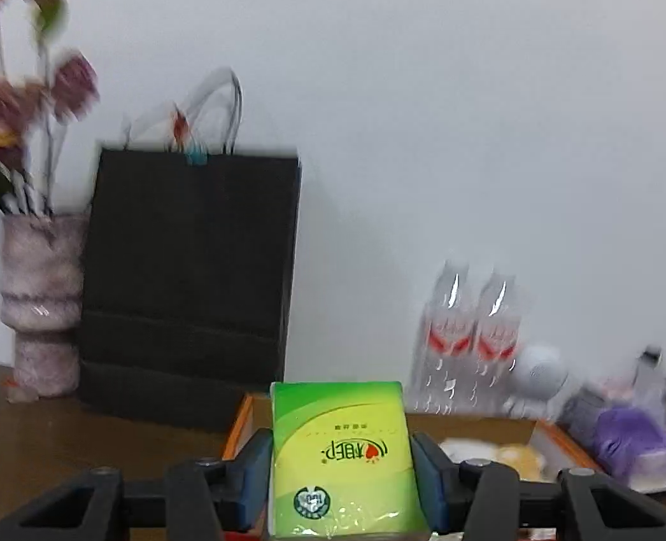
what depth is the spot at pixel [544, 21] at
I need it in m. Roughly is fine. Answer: Maybe 0.59 m.
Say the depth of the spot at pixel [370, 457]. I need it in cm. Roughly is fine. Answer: 13 cm from the camera.
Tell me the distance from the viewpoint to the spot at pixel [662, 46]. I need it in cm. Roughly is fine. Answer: It's 59 cm away.
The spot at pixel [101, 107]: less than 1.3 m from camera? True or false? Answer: true
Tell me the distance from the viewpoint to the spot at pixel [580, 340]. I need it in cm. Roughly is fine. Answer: 64 cm, roughly.
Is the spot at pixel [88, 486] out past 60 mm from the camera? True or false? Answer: true
